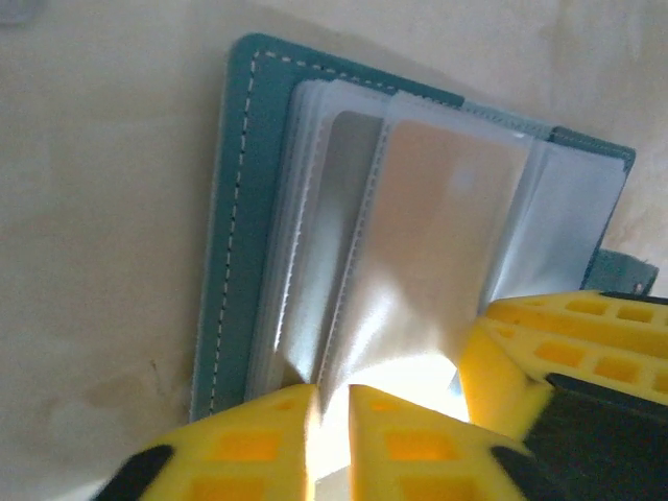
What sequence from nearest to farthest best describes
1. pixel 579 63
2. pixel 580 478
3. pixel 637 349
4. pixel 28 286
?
1. pixel 28 286
2. pixel 580 478
3. pixel 637 349
4. pixel 579 63

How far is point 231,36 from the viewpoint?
0.228 ft

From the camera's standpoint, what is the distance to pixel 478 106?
0.353ft

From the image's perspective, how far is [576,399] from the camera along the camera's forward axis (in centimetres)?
8.3

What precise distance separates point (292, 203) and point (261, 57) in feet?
0.087

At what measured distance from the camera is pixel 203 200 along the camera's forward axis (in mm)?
76

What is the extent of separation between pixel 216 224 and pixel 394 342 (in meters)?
0.063

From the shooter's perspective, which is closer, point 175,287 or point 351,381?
point 175,287

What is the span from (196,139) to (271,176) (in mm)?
15

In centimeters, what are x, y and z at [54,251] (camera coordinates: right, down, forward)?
(-4.4, 0.0, 6.5)

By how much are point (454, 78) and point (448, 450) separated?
0.084 metres

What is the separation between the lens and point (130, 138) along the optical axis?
0.066 meters

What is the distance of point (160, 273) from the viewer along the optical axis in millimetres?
76

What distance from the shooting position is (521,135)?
0.385 ft

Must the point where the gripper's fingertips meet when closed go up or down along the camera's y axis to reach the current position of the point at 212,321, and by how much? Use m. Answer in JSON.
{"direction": "up", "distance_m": 0.021}

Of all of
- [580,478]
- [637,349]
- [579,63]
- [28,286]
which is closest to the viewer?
[28,286]

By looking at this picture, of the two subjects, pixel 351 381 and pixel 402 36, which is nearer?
pixel 402 36

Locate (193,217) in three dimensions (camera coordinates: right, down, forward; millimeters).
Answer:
(-25, -7, 76)

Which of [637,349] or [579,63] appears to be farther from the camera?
[579,63]

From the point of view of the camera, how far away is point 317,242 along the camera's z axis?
0.088 metres

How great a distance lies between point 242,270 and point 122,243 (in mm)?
23

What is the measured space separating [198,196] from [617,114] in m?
0.159

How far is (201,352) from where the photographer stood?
8.1 cm

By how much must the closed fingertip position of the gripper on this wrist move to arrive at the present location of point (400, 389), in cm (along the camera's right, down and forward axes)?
(2.1, 0.6, 2.6)

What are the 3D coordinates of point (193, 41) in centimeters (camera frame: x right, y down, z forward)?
(-2.2, -3.5, 6.7)

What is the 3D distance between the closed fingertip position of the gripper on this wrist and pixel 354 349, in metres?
0.017

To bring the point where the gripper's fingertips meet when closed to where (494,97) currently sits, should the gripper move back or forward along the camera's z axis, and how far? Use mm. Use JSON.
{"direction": "forward", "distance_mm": 17}
